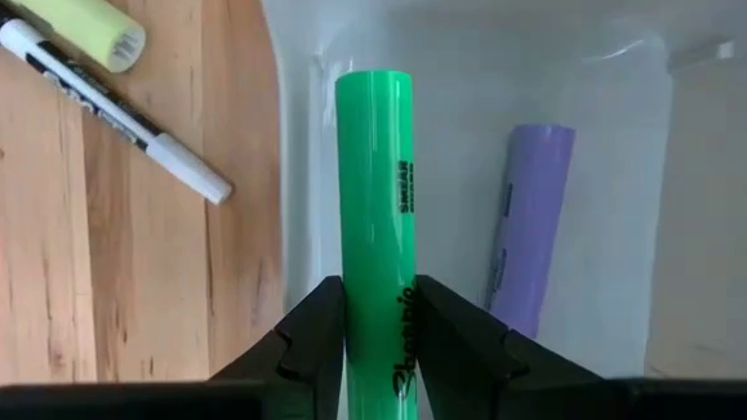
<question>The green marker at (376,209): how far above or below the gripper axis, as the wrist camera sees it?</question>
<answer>Should be 2.5 cm up.</answer>
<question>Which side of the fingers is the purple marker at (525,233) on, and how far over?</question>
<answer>Close to 5.0 cm to the right.</answer>
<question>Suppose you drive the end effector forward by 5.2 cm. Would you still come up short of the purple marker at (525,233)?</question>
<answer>no</answer>
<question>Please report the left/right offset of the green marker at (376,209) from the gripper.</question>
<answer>That's 0.3 cm to the left.</answer>
